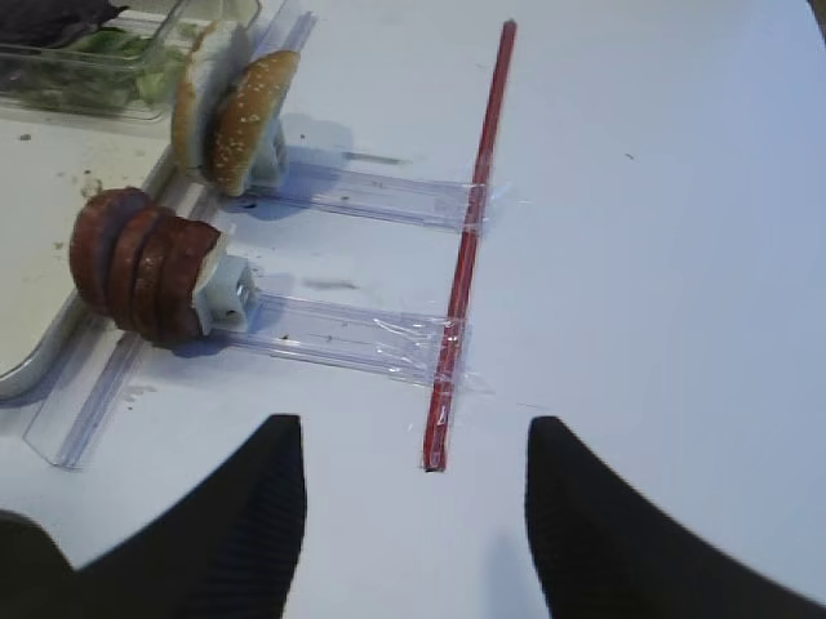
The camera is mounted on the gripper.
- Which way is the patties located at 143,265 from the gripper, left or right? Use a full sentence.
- Horizontally, the patties located at 143,265 are offset from the gripper to the left.
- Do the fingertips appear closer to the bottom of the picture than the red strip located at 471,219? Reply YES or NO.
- YES.
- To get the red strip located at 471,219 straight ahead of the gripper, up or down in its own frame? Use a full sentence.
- In gripper coordinates, the vertical direction toward the red strip located at 471,219 is down.
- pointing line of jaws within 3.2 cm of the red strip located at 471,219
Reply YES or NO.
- NO
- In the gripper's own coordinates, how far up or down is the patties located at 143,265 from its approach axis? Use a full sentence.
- For the arm to point straight at the patties located at 143,265, its up/down shift in the end effector's frame is 2.3 cm down.
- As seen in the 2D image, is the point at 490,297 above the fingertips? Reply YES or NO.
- YES.
